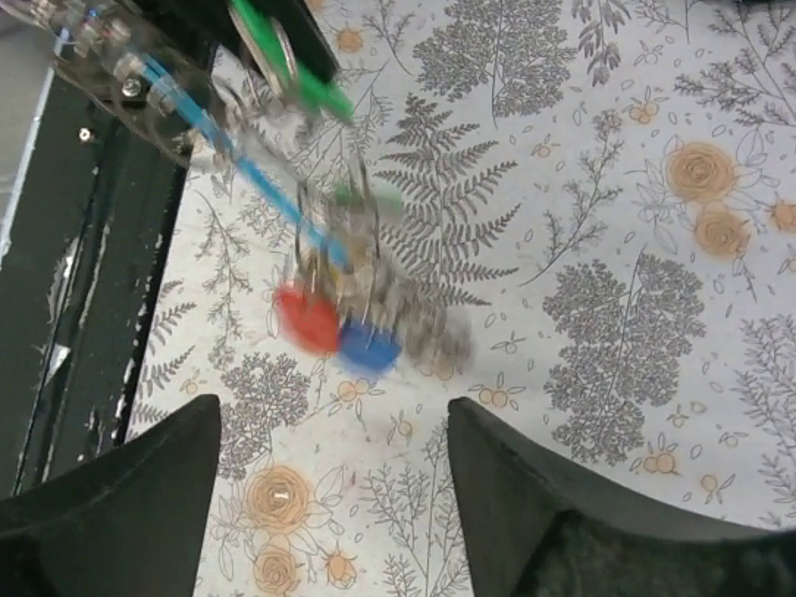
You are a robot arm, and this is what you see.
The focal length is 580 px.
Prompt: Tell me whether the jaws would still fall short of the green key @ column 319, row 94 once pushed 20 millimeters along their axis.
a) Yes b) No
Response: a

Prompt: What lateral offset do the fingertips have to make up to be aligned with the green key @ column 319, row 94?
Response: 3 millimeters to the left

